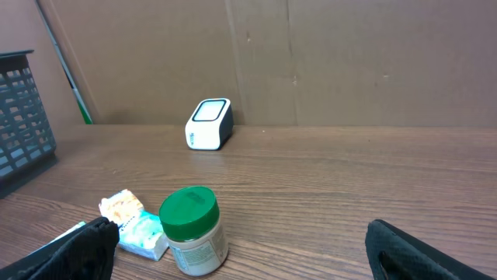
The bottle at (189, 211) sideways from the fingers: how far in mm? I'd say 63 mm left.
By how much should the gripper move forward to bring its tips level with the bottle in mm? Roughly 144 mm.
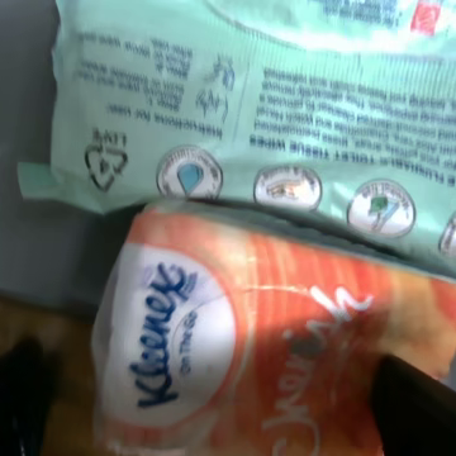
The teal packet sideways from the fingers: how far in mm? I'd say 40 mm right.
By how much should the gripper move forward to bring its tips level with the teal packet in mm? Roughly 15 mm.
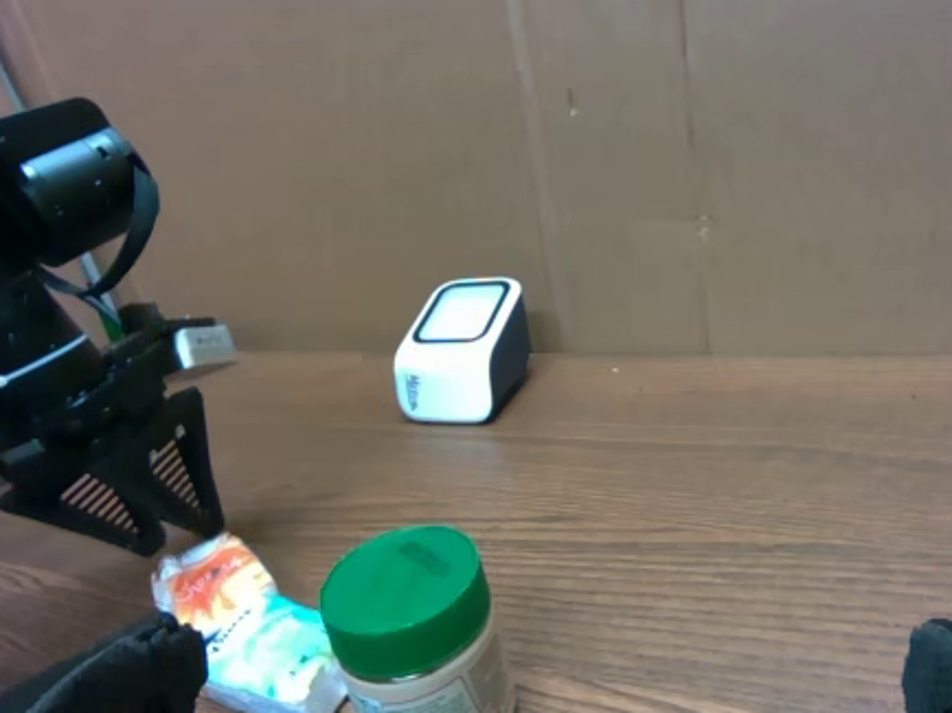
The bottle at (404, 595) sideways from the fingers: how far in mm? I'd say 63 mm left.
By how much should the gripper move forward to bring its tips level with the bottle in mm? Roughly 144 mm.
